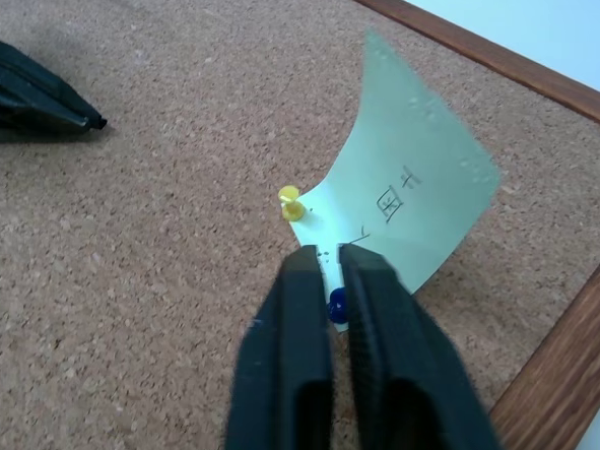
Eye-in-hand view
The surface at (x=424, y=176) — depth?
about 3.8 inches
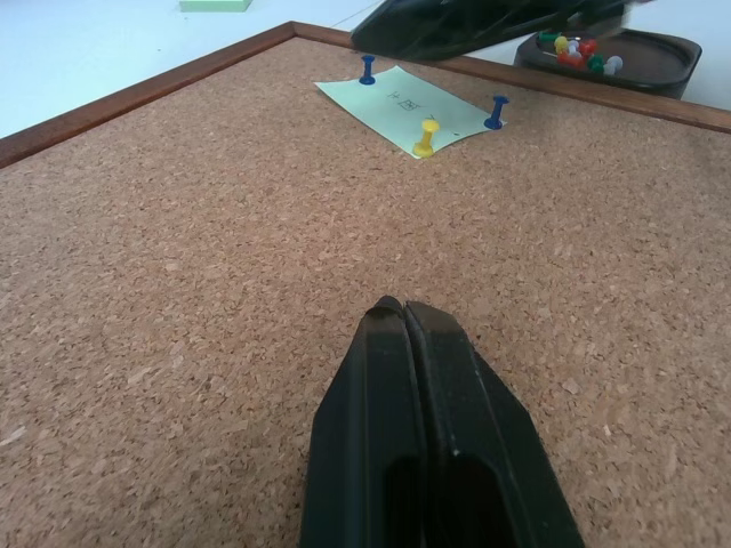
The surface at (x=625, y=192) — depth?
about 6.1 inches
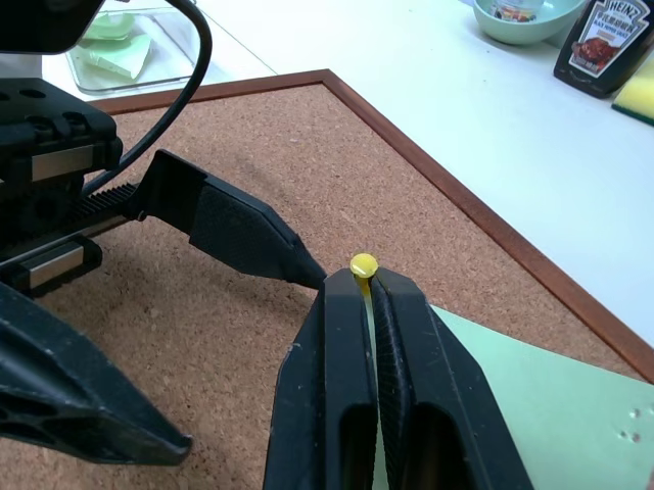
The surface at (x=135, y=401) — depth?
about 3.0 inches
